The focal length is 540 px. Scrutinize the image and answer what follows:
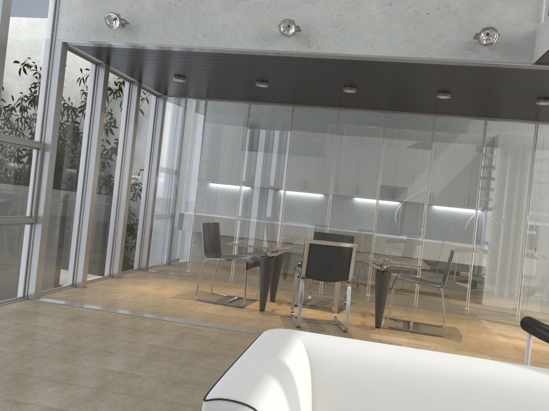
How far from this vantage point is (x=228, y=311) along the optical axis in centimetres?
602

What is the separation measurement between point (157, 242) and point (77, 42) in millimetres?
3549

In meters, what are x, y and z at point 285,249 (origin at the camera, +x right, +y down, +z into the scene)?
(0.12, 0.50, 6.13)

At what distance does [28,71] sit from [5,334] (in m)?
2.52

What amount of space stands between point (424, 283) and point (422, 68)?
91.5 inches

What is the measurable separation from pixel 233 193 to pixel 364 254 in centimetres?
238

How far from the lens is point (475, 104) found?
6529 millimetres

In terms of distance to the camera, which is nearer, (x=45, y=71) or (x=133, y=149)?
(x=45, y=71)

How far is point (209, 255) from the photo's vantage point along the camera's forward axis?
6.61 meters

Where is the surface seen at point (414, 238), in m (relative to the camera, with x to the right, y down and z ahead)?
(1.96, 0.46, 7.54)

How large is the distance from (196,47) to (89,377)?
126 inches

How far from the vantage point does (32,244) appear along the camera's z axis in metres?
5.54

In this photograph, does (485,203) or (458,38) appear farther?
(485,203)

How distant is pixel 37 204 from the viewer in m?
5.54

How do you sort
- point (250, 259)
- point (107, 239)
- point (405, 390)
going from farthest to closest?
point (107, 239), point (250, 259), point (405, 390)

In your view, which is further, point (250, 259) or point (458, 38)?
point (250, 259)

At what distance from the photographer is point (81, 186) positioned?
6.41m

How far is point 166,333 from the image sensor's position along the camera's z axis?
481cm

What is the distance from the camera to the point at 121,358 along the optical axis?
13.1 feet

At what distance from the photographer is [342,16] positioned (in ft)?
16.4

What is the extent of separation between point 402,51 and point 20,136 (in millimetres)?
3725

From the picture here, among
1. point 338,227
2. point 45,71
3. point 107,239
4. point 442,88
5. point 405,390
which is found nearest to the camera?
point 405,390

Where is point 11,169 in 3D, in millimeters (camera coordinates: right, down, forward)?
(-2519, -344, 5144)
